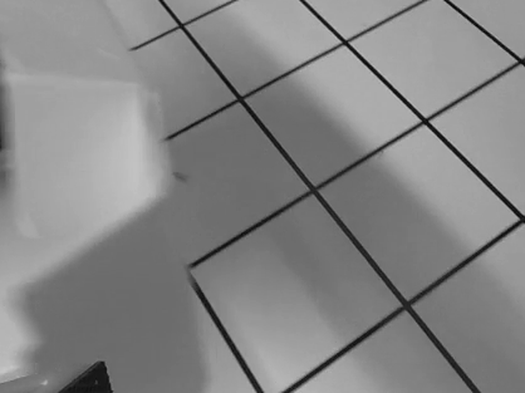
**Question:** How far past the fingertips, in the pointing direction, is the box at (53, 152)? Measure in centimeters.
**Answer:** 6.4 centimeters more.

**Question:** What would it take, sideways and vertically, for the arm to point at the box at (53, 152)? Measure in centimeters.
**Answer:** Roughly 7.7 centimeters left and 2.4 centimeters up.

